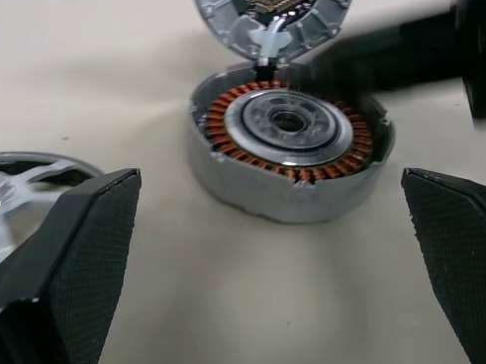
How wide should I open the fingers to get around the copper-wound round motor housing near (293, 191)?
8.9 centimetres.
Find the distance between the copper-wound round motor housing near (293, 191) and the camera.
15.2 centimetres.
